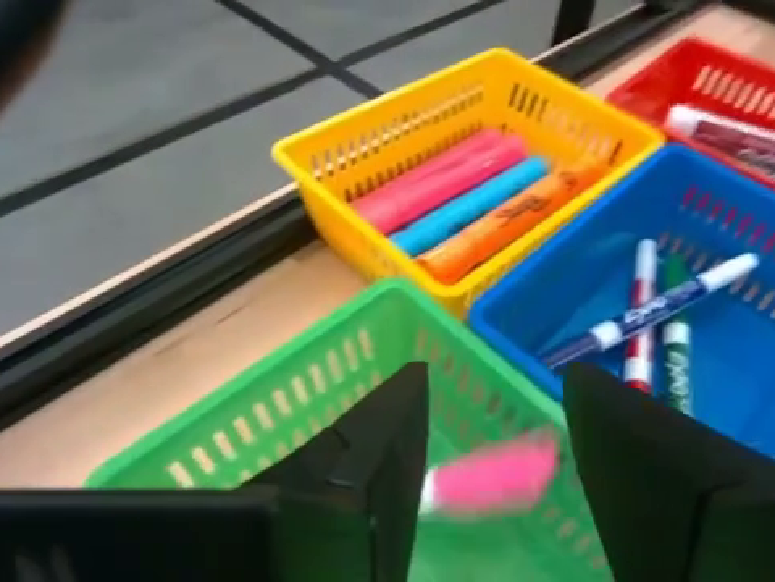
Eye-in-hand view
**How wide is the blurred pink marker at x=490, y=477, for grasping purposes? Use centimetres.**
Edge to edge, the blurred pink marker at x=490, y=477 spans 2.0cm.

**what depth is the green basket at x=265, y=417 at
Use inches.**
The range from the camera to the green basket at x=265, y=417 is 6.7in.

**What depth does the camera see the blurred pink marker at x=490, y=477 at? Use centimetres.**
Seen from the camera, the blurred pink marker at x=490, y=477 lies at a depth of 16.0cm.

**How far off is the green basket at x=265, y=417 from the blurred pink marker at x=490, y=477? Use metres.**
Taking depth into account, the blurred pink marker at x=490, y=477 and the green basket at x=265, y=417 are 0.074m apart.

